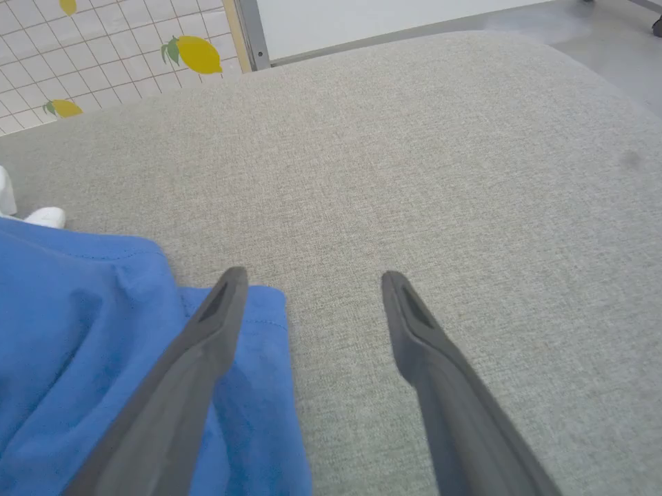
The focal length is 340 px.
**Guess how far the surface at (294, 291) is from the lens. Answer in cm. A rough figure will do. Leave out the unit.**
16

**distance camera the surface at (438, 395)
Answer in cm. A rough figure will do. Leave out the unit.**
7

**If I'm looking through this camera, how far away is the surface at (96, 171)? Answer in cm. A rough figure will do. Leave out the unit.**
23

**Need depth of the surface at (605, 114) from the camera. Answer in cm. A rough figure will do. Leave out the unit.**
25

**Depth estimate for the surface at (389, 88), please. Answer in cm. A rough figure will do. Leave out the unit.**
27

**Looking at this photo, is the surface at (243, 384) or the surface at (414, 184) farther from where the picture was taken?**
surface at (414, 184)

